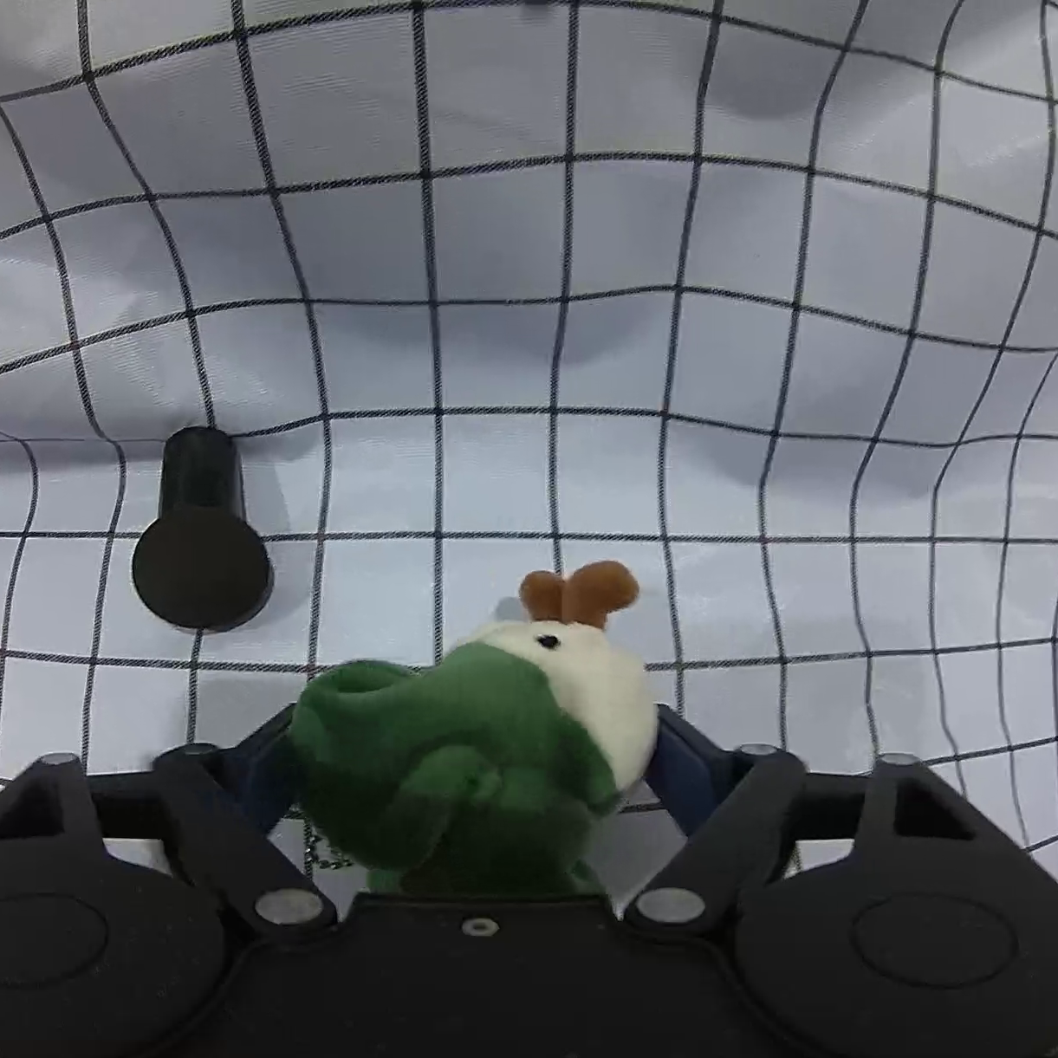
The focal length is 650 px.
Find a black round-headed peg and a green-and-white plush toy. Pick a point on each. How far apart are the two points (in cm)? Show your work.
Black round-headed peg: at (199, 565), depth ≈ 16.0 cm
Green-and-white plush toy: at (464, 776), depth ≈ 11.1 cm
Gap across the image ≈ 8.1 cm
Depth gap = 16.0 - 11.1 = 4.9 cm
Straight-line distance = √(gap across the image² + depth gap²) = √(8.1² + 4.9²) = 9.5 cm
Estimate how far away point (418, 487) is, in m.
0.191
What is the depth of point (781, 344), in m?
0.176
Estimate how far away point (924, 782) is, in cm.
7.6
